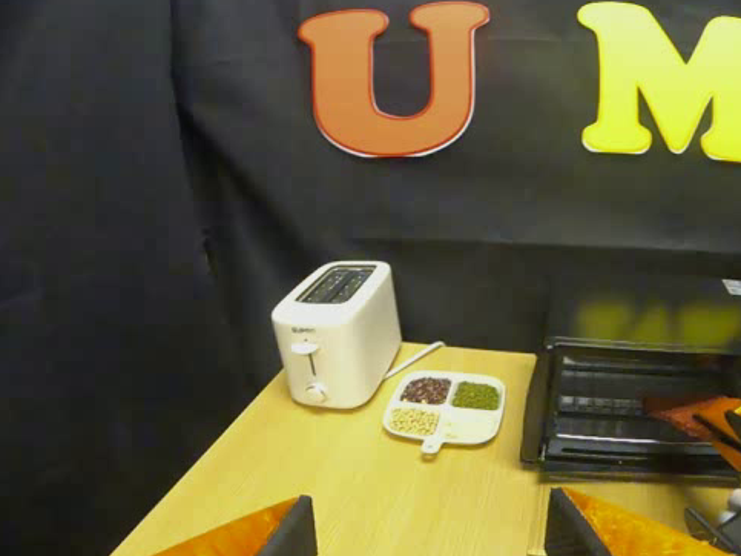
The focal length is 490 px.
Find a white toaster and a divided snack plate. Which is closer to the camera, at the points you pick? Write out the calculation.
White toaster: pixel (333, 320), depth ≈ 57.7 cm
Divided snack plate: pixel (428, 389), depth ≈ 65.0 cm
Compare the depths: 57.7 < 65.0
Closer to the camera: white toaster
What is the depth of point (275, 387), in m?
0.691
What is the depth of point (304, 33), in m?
0.667
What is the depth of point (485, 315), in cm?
81.5
